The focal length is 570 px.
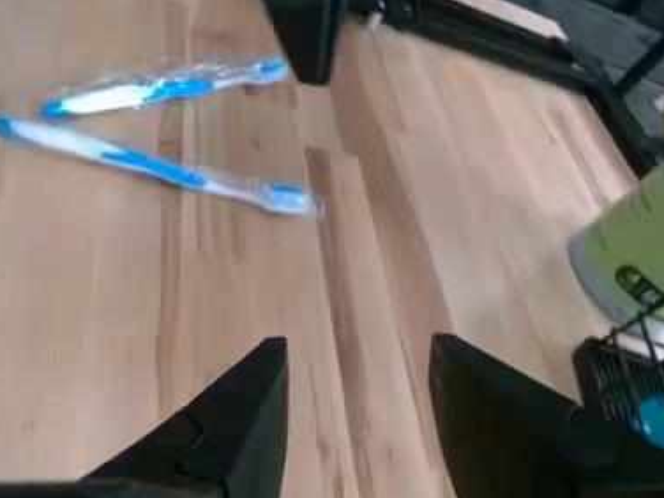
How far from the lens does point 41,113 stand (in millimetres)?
326

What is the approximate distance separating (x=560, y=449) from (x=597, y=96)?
0.739 meters

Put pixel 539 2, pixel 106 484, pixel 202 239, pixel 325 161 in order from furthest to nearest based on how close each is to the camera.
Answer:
pixel 539 2 → pixel 325 161 → pixel 202 239 → pixel 106 484

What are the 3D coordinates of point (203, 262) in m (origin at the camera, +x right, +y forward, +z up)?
(-0.071, 0.315, -0.007)

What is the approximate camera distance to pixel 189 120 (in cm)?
38.0

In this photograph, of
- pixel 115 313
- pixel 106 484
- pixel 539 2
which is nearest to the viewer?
pixel 106 484

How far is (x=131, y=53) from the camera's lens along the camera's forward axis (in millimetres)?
395

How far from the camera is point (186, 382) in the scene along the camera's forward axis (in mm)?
268

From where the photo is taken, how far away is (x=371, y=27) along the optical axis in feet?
1.872

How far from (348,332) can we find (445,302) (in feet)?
0.276

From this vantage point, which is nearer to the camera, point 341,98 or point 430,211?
point 430,211

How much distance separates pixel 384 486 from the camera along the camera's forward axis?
280 millimetres

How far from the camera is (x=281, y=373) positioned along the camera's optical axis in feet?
0.291

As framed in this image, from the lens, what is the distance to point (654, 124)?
10.618ft

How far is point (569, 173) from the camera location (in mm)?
571

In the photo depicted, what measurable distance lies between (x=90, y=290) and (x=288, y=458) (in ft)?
0.411

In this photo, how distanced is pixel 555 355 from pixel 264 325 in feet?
0.698

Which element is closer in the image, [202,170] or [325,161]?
[202,170]

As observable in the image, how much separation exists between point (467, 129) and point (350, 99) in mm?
124

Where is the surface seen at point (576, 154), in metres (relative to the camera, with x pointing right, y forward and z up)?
(0.254, 0.604, 0.098)

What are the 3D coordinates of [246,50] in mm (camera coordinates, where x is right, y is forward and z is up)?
(-69, 459, 159)

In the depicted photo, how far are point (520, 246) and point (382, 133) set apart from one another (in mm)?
143
